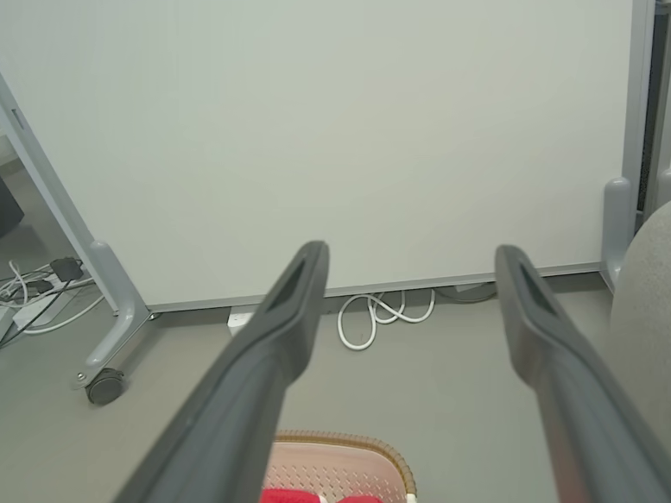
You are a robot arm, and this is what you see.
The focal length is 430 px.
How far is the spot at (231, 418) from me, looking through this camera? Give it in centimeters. Approximately 6.9 centimeters
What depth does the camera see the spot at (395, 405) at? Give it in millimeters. Approximately 665 millimeters
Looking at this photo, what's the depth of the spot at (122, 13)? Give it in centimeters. Approximately 64.1 centimeters
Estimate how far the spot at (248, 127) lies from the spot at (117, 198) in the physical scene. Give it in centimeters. Approximately 30.4 centimeters
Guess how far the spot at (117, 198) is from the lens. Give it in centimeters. Approximately 83.0 centimeters
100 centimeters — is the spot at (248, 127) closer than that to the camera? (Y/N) Y
